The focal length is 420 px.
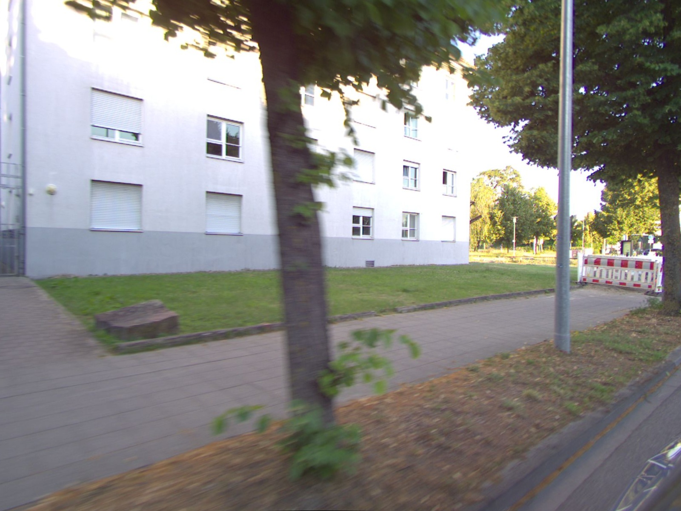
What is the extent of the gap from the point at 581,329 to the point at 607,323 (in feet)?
3.98

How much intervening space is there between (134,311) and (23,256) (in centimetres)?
803

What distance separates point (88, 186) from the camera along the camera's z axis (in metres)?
12.5

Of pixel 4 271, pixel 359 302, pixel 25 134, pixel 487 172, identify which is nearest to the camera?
pixel 359 302

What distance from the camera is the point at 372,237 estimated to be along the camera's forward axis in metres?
21.2

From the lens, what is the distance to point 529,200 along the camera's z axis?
5997cm

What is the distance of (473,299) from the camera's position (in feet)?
34.0

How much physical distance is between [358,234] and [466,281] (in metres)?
7.73

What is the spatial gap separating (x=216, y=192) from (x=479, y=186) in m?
50.6

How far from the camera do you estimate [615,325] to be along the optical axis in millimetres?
8020

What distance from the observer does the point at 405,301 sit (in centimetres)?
939

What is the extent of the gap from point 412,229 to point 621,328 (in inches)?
634

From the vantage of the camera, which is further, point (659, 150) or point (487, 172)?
point (487, 172)

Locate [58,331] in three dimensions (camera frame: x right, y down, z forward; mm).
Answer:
(-3992, 1037, 5830)

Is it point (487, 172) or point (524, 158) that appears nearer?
point (524, 158)

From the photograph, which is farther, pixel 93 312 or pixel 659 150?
pixel 659 150

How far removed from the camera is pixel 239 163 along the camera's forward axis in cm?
1596

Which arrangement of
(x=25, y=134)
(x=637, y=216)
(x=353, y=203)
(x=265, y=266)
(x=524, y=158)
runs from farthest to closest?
(x=637, y=216)
(x=353, y=203)
(x=265, y=266)
(x=25, y=134)
(x=524, y=158)

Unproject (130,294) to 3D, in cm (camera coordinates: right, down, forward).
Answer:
(-449, 81, 882)

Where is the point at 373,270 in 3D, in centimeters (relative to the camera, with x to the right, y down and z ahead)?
(135, 60, 1768)

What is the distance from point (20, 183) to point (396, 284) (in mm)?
10993

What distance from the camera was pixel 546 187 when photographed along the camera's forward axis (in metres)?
71.1

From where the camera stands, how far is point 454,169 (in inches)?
1034
